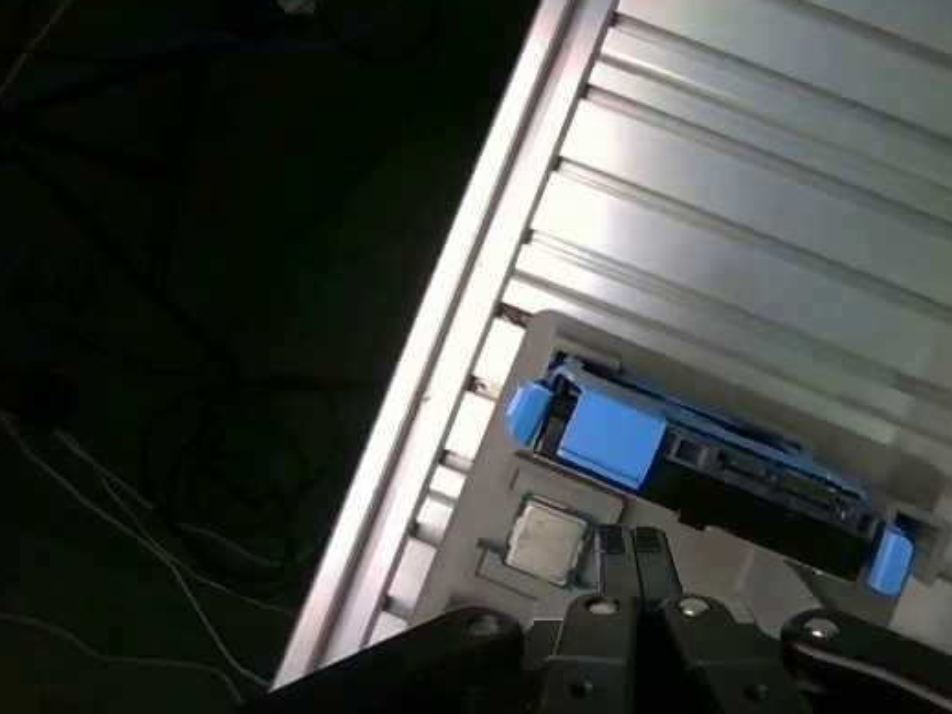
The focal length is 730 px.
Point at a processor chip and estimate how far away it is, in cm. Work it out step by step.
Location: (547, 538)
Endpoints: (512, 528), (580, 555)
Size in the image = sqrt((580 - 512)^2 + (555 - 528)^2) = 73 px
Physical size ≈ 3.5 cm
Distance = focal length * physical size / size in the image = 730 * 3.5 / 73 = 35.0 cm
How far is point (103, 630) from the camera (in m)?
1.221
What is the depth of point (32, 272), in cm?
121.9
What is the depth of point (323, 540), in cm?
119.7
